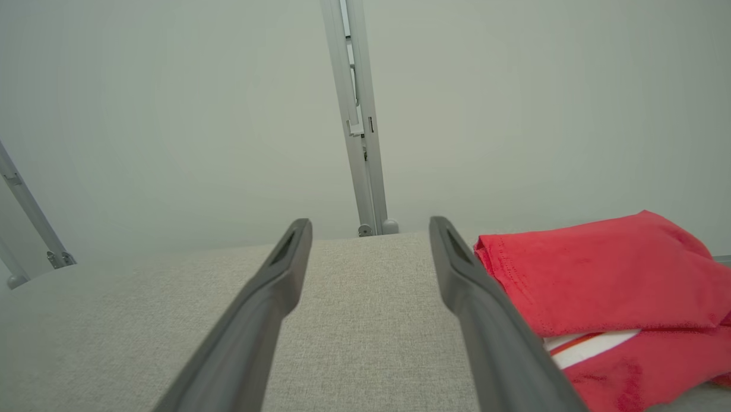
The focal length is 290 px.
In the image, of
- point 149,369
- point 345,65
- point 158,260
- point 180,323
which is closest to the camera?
point 149,369

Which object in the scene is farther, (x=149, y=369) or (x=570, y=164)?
(x=570, y=164)

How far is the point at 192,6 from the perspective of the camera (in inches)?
22.96

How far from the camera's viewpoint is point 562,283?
0.222m

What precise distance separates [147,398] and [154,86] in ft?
2.239

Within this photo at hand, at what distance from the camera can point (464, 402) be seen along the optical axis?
0.695 feet

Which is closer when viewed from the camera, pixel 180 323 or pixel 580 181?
pixel 180 323

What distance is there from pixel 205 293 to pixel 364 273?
0.671 feet

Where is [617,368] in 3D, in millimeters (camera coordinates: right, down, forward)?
(159, 102, 182)

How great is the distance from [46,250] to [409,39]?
1.293 metres

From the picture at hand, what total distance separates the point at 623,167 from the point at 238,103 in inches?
34.41

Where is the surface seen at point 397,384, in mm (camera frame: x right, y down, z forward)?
(25, 139, 229)

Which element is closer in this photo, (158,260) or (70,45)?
(158,260)

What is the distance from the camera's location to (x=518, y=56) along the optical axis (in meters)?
0.575

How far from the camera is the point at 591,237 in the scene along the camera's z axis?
257 mm

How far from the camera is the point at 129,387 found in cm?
25.5

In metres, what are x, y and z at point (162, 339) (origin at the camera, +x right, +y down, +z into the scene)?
(-0.214, 0.141, 0.301)

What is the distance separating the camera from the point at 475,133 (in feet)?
2.111

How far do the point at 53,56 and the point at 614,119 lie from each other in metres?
1.285

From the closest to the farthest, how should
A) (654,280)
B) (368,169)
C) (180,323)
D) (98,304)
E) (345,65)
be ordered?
(654,280) → (180,323) → (98,304) → (345,65) → (368,169)

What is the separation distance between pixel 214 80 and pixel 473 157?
0.608 m

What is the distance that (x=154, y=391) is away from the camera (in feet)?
0.812

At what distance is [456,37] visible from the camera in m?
0.572
